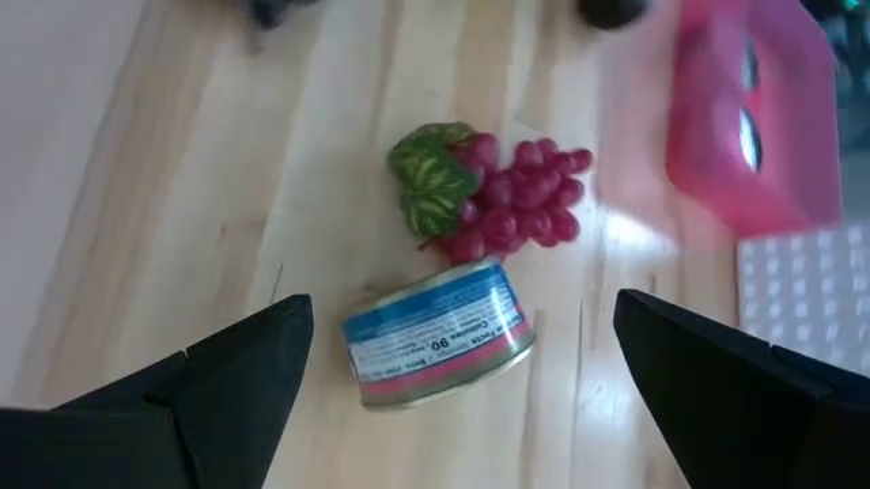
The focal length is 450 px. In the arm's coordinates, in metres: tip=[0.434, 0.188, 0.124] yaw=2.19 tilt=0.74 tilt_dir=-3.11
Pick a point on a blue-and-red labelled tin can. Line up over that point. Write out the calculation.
Blue-and-red labelled tin can: at (445, 333)
Where the gripper would land: (385, 326)
Gap right in the picture ≈ 0.022 m
Gap up in the picture ≈ -0.002 m
Picture right, in the arm's axes = (cos(yaw), sin(yaw)) = (cos(2.19), sin(2.19)) = (-0.580, 0.814)
Picture up, in the arm's axes = (-sin(yaw), cos(yaw)) = (-0.814, -0.580)
Move = gap right * picture right + gap up * picture up = 0.022 * (-0.580, 0.814) + (-0.002) * (-0.814, -0.580) = (-0.011, 0.019) m
Goal = tip + move = (0.434, 0.188) + (-0.011, 0.019) = (0.423, 0.207) m
Length of the move = sqrt((-0.011)^2 + 0.019^2) = 0.022 m
Lined up already (within 0.02 m)? 0.022 >= 0.02, so no
